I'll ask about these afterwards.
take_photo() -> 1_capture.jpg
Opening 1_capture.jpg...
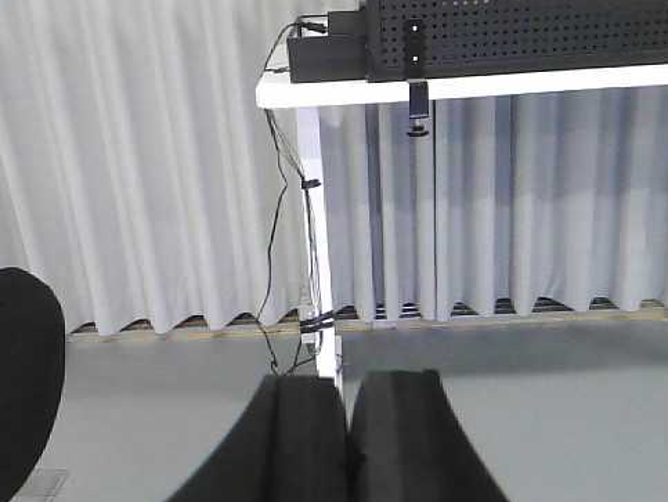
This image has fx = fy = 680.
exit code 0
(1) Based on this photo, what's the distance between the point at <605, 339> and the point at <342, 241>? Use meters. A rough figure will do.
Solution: 0.8
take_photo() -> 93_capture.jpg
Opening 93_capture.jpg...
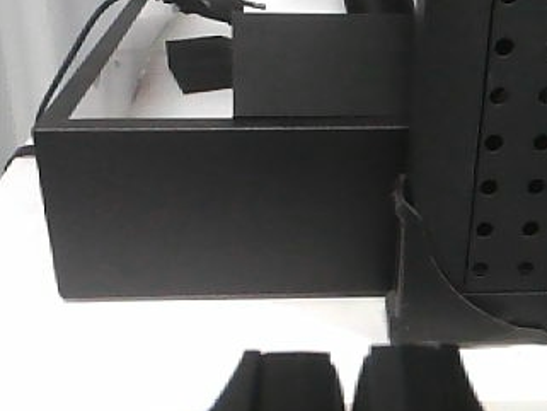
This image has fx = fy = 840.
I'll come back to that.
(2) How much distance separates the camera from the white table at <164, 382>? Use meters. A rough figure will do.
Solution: 0.3
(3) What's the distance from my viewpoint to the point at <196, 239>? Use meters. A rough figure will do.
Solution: 0.3
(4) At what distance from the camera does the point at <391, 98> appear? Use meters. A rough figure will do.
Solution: 0.3
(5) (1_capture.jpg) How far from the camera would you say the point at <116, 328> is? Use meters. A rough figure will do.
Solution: 2.1
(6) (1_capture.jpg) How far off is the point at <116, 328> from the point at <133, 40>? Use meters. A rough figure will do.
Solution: 0.8
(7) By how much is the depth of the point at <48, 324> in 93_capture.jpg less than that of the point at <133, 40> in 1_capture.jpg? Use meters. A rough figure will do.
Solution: 1.4
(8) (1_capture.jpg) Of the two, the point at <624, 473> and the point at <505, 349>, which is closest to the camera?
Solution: point at <624, 473>
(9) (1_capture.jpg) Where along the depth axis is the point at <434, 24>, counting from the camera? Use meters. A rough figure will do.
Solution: 1.1
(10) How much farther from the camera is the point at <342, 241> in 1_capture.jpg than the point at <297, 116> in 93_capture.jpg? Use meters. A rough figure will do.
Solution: 1.7
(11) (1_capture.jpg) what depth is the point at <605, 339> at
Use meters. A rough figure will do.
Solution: 1.9
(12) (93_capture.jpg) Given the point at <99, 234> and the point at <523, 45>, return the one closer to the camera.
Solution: point at <523, 45>
